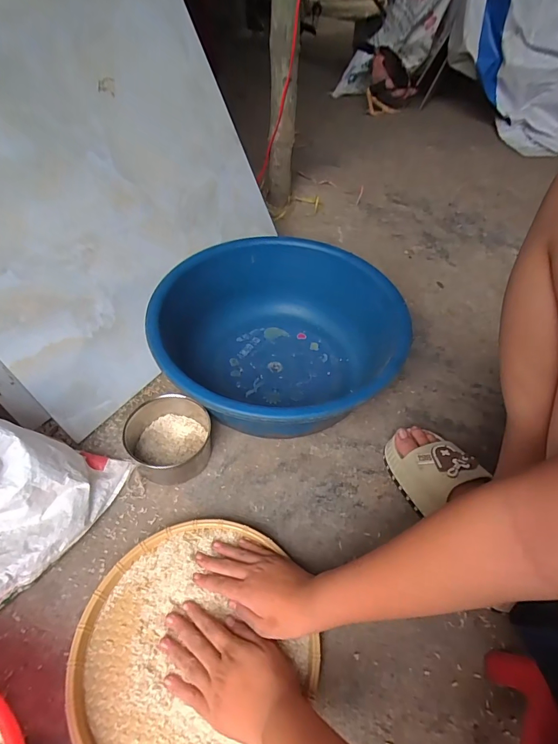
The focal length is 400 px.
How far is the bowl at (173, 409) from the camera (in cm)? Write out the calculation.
Opposite edges: (167, 394), (167, 485)
Actual span ~ 14.0 cm
Span in the image = 485 - 394 = 91 px
Distance from the camera = focal length * actual span / span in the image = 400 * 14.0 / 91 = 61.5 cm
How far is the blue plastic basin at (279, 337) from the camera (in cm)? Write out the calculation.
Opposite edges: (145, 334), (412, 334)
Actual span ~ 45.5 cm
Span in the image = 412 - 145 = 267 px
Distance from the camera = focal length * actual span / span in the image = 400 * 45.5 / 267 = 68.2 cm
